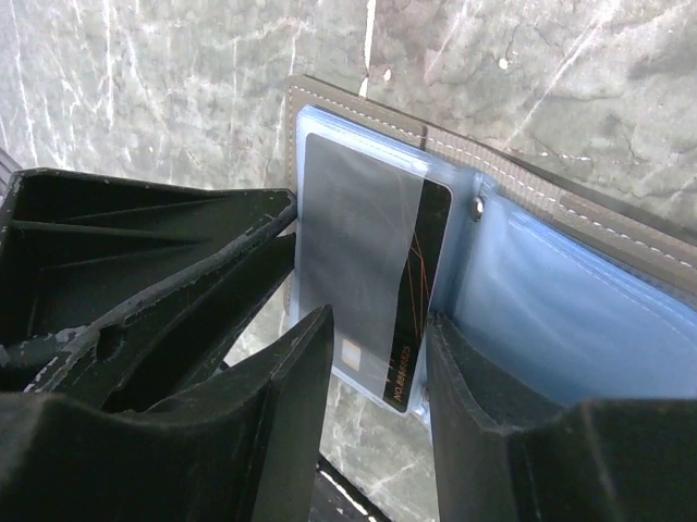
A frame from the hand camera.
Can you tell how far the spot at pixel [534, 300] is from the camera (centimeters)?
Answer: approximately 11.6 centimeters
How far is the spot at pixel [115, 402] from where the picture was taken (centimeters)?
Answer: approximately 12.5 centimeters
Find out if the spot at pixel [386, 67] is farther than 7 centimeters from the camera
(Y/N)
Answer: Y
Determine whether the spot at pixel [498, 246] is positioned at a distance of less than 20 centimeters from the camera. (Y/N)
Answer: Y
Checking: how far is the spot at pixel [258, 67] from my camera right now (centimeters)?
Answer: approximately 17.4 centimeters
